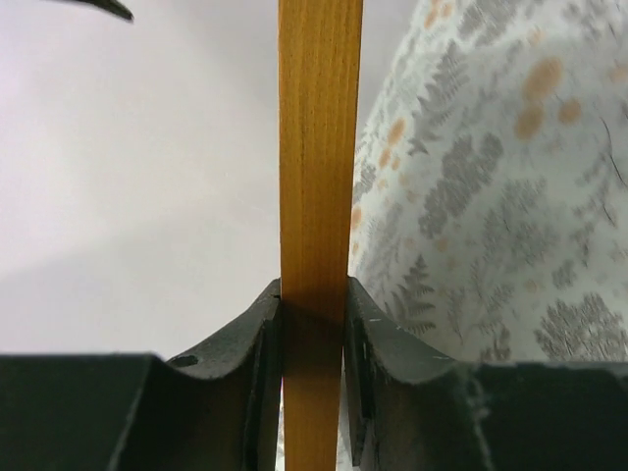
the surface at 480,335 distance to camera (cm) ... 33.3
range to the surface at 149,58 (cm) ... 58.1
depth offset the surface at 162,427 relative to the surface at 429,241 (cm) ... -39.2
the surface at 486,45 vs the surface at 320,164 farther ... surface at 486,45
